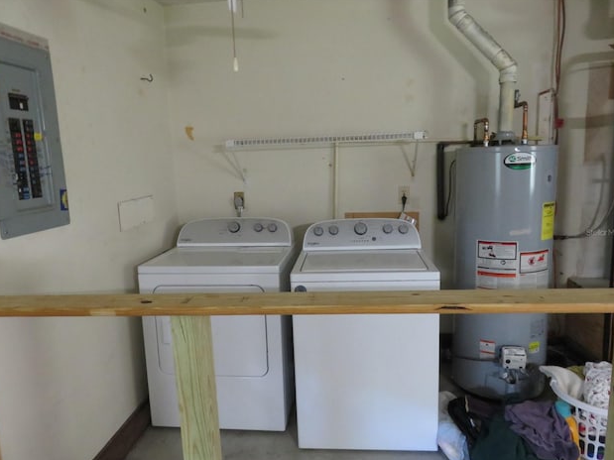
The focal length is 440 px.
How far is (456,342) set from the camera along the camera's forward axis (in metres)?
2.44

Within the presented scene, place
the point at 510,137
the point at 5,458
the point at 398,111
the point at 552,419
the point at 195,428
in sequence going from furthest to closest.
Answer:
the point at 398,111 > the point at 510,137 > the point at 552,419 > the point at 5,458 > the point at 195,428

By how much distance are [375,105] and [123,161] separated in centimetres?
143

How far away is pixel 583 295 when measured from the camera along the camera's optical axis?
1.02m

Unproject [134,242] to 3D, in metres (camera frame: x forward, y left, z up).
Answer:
(2.18, 0.85, -0.06)

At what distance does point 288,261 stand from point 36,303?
126cm

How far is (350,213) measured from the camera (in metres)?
2.71

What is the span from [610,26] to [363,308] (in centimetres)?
248

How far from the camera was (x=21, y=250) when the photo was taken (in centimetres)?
145

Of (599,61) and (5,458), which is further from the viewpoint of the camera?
(599,61)

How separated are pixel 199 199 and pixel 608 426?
2.32 metres

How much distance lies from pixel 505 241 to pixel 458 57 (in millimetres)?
1108

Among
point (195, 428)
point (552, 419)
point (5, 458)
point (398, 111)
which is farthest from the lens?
point (398, 111)

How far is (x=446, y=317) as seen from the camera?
2778mm

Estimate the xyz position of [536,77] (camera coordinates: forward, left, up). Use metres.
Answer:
(2.52, -1.30, 0.87)

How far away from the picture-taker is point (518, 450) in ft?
5.68

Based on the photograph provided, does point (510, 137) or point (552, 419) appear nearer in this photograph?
point (552, 419)

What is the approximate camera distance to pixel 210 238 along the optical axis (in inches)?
98.2

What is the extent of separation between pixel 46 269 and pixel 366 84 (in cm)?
191

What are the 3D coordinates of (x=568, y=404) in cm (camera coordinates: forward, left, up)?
(192, -114, -76)

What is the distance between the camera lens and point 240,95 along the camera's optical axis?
2.67m

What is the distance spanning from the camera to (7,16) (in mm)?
1403
